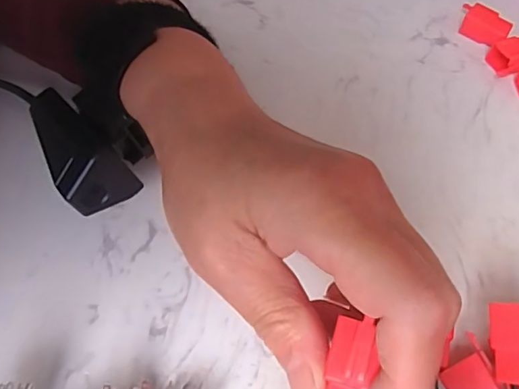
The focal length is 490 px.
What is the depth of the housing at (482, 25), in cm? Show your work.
Endpoints: (463, 6), (511, 30)
Real size ≈ 3.8 cm
Size in the image = √((511 − 463)² + (30 − 6)²) = 54 px
Depth = focal length × real size / size in the image = 490 × 3.8 / 54 = 34.5 cm
